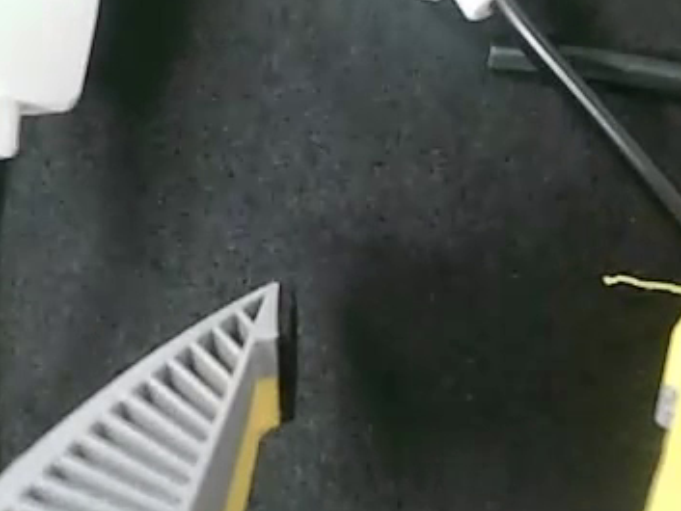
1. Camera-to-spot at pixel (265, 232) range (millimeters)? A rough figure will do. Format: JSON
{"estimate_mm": 136}
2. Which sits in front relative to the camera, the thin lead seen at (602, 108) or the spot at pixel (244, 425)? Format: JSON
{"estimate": "spot at pixel (244, 425)"}
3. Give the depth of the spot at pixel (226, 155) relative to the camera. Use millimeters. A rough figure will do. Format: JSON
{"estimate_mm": 137}
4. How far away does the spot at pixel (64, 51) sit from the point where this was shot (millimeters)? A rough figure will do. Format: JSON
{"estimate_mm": 120}
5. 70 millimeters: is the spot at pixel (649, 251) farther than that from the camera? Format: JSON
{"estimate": true}
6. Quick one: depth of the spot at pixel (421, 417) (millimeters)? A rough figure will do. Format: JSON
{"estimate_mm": 133}
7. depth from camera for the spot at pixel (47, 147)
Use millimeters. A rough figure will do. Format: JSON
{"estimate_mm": 143}
